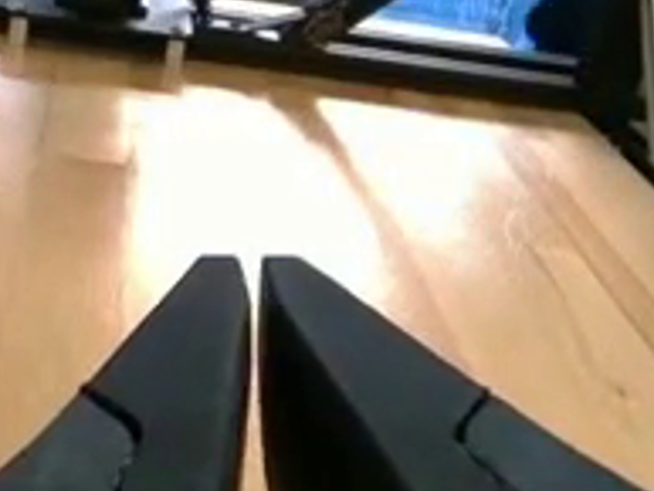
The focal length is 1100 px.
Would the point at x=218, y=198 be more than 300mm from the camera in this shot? yes
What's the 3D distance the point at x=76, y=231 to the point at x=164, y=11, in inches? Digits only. 11.5
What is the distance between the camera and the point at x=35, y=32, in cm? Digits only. 71.1
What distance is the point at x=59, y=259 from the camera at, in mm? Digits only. 468
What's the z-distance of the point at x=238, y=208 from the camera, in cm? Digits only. 55.2
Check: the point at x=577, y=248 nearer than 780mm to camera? yes
